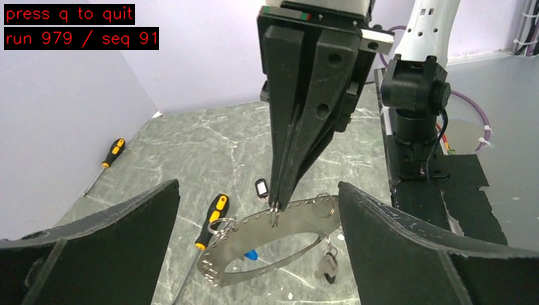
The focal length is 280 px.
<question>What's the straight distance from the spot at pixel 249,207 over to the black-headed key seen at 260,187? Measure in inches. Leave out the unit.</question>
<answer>1.7</answer>
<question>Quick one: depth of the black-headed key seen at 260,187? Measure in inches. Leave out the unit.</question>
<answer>20.0</answer>
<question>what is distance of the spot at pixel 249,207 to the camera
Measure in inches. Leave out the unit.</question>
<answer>19.1</answer>
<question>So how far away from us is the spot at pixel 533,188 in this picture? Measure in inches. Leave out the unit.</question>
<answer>14.0</answer>
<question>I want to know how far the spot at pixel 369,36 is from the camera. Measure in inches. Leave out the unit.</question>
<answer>6.0</answer>
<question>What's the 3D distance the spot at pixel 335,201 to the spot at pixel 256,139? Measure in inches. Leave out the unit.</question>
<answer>17.4</answer>
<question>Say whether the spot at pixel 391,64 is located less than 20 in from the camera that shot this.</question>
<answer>Yes.</answer>
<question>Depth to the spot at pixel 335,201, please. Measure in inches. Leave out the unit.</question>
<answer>8.2</answer>
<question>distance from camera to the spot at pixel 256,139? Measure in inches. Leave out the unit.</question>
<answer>25.1</answer>
